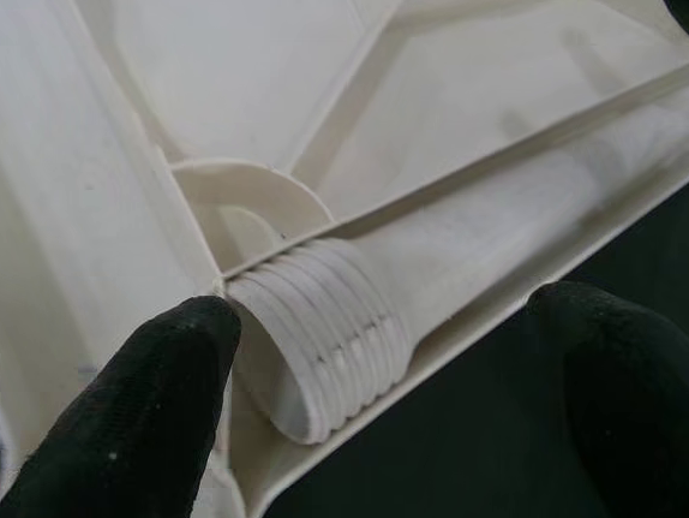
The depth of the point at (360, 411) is 11.4 centimetres.
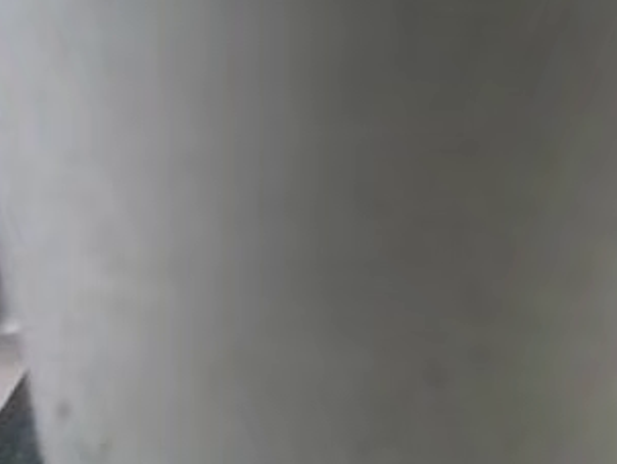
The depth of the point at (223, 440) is 5.6 centimetres.
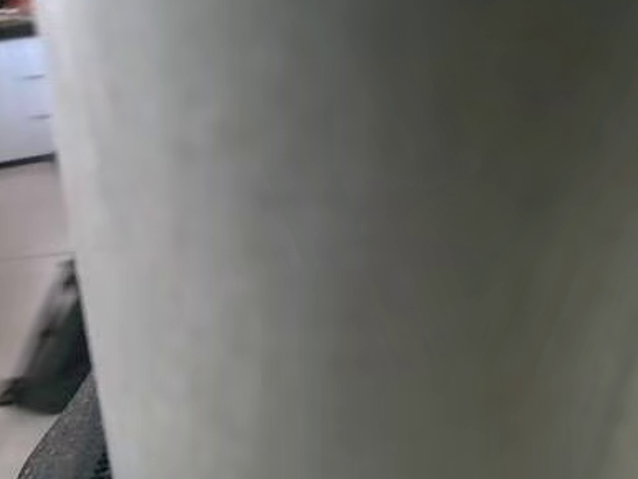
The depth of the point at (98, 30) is 4.8 centimetres.
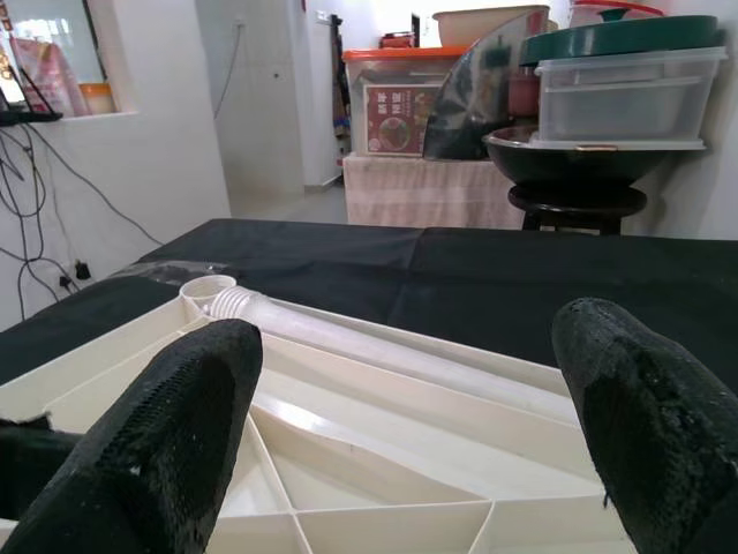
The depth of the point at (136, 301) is 50.6 centimetres.
